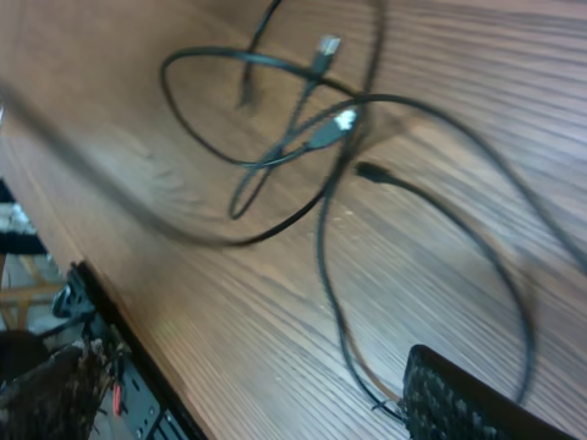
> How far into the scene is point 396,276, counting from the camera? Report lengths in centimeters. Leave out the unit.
29.2
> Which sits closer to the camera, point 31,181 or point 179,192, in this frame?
point 179,192
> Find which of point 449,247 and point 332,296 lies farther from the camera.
point 332,296
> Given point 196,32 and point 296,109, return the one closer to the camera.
point 296,109
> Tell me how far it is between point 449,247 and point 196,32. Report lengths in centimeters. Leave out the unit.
32.3
